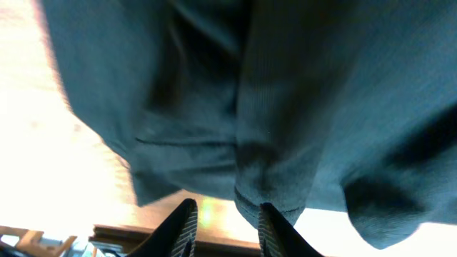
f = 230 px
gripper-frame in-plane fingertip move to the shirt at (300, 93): Right: 3.2 centimeters, up: 4.2 centimeters.
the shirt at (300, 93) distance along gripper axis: 2.7 centimeters.
